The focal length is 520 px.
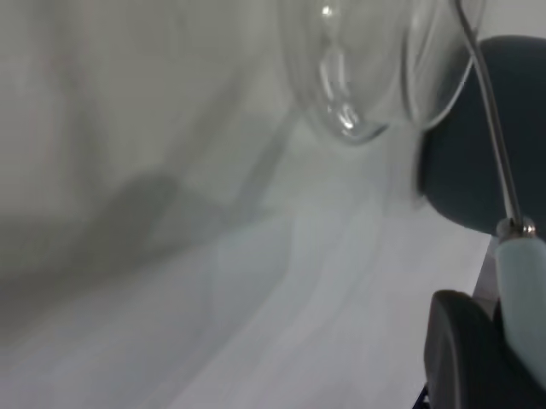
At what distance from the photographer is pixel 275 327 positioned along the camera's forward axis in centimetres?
16.9

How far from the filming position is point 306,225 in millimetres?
166

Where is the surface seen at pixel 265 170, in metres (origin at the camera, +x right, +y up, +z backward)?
(-0.003, 0.010, -0.134)

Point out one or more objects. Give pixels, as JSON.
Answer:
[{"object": "pale blue handle", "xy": [520, 290]}]

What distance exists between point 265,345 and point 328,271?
4.2 centimetres

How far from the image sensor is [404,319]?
0.330m

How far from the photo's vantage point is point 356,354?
0.263m

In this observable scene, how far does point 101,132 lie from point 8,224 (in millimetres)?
20

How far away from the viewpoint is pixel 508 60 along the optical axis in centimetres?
22.9

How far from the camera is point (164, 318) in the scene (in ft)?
0.379

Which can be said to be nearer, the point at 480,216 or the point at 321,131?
the point at 321,131

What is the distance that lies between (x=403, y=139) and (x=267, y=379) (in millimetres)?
113

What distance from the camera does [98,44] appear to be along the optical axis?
8.0cm

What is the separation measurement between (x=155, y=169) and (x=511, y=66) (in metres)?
0.186

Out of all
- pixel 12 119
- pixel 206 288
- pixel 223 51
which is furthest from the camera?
pixel 206 288

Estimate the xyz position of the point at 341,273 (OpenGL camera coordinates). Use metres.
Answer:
(0.025, -0.025, -0.207)

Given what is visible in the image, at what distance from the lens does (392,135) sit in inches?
8.21

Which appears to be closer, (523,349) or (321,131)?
(523,349)
